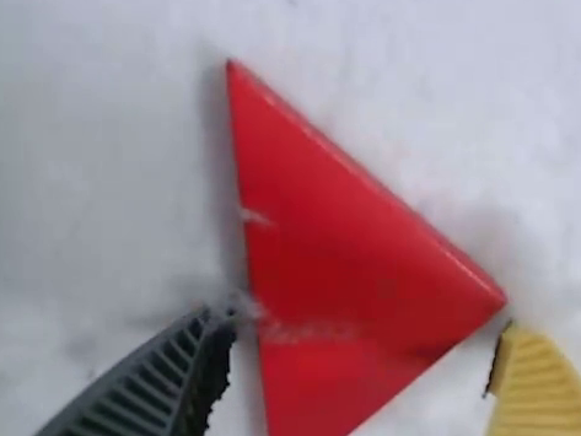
> what depth is the red triangle near <345, 295> at
A. 11.5 cm
B. 1.2 cm
C. 2.6 cm
D. 5.5 cm
A.
> Could you work out the distance between the spot at pixel <152, 268> and the red triangle near <345, 295>?
A. 2.2 cm
B. 4.0 cm
B.
> What's the distance to the spot at pixel <4, 285> from the camera position?
A. 6.1 cm
B. 21.5 cm
C. 3.2 cm
D. 11.4 cm
D.
> What depth would a depth sensor at the camera report for the spot at pixel <152, 268>?
A. 5.3 cm
B. 11.4 cm
B.
> What's the range from the camera to the spot at pixel <388, 308>?
A. 6.1 cm
B. 3.2 cm
C. 11.6 cm
C.
> The spot at pixel <162, 204> is how far from the camera?
A. 21.6 cm
B. 30.5 cm
C. 15.3 cm
D. 10.8 cm
D.
